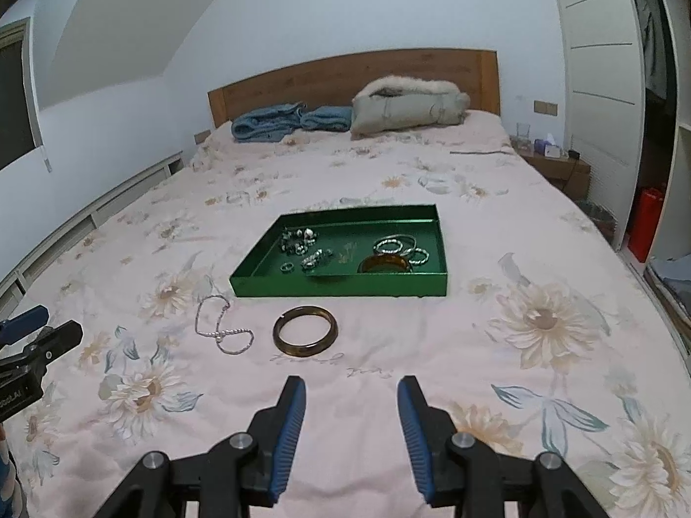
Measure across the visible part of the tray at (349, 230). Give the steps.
Actual size: about 31.0 cm
Edge pixels: (249, 252), (444, 250)
Size in pixels = sqrt((444 - 249)^2 + (252 - 250)^2) = 195 px
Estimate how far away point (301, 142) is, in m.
1.34
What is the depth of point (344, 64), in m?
1.34
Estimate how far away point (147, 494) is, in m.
0.05
